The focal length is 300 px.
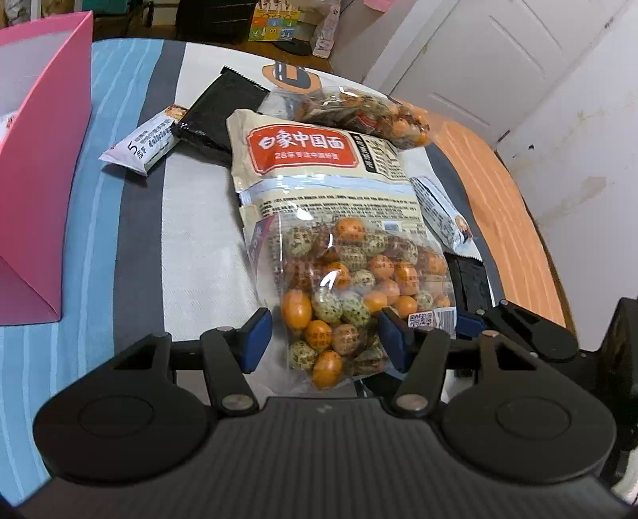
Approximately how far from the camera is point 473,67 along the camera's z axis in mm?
1051

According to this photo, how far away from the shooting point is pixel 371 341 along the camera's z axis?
0.15m

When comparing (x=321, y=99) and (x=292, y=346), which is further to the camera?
(x=321, y=99)

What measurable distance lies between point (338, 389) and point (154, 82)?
1.111ft

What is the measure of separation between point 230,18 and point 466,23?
3.398 ft

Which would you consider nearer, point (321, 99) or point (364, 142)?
point (321, 99)

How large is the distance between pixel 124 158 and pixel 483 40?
1.39 metres

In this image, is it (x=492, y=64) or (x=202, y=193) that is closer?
(x=202, y=193)

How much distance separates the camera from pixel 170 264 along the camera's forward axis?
0.17 m

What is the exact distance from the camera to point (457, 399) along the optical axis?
5.7 centimetres

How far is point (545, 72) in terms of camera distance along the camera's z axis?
1018mm

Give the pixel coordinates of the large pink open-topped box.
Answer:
(36, 168)

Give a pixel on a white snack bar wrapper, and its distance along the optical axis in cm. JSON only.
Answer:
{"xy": [144, 146], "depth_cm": 18.3}

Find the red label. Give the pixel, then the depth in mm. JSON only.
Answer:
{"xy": [306, 157], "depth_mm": 191}

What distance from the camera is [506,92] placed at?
3.841 ft

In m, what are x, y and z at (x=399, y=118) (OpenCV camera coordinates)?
(0.068, -0.111, 0.239)

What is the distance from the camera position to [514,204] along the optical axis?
40.6cm

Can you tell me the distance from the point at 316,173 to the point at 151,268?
4.87 inches

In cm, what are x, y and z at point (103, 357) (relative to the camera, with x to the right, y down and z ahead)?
(-12.5, 6.5, 12.8)

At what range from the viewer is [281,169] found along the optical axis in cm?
18.1
